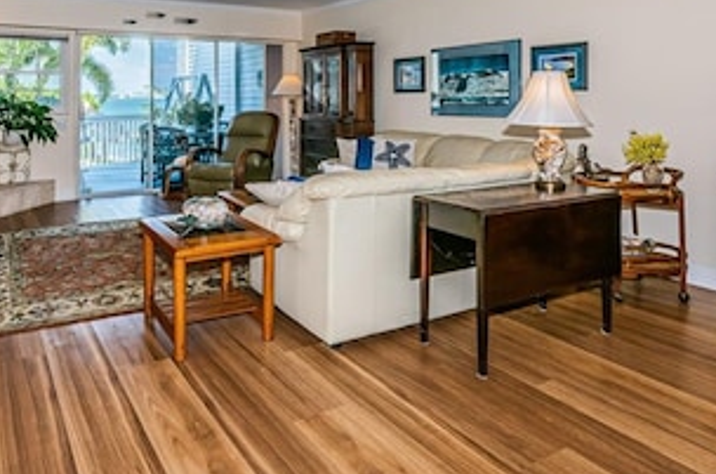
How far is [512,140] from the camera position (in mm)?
4965

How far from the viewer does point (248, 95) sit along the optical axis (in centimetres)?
840

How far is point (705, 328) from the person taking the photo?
11.3 feet

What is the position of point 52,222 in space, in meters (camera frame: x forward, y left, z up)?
(5.38, 2.93, 0.14)

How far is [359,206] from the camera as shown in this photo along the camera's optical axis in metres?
2.93

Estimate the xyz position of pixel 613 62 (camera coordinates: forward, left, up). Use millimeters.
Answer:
(4453, -1807, 1290)

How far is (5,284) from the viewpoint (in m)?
3.63

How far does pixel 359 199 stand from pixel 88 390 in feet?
4.82

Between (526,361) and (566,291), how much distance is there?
0.38m

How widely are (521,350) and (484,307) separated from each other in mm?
529

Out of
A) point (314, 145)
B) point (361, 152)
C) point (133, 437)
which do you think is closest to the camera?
point (133, 437)

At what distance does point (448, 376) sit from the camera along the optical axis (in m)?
2.77

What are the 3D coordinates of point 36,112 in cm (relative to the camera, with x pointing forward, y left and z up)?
(584, 344, 133)

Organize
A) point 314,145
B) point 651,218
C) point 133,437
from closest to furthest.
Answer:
point 133,437, point 651,218, point 314,145

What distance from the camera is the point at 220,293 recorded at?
11.4ft

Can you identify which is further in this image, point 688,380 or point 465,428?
point 688,380

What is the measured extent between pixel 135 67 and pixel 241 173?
2521mm

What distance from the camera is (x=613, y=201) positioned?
3131 millimetres

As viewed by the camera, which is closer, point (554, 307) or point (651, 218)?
point (554, 307)

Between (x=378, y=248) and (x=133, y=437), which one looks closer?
(x=133, y=437)

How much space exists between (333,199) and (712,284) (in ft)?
8.95

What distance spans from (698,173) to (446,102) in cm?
233

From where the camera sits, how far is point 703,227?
418 cm
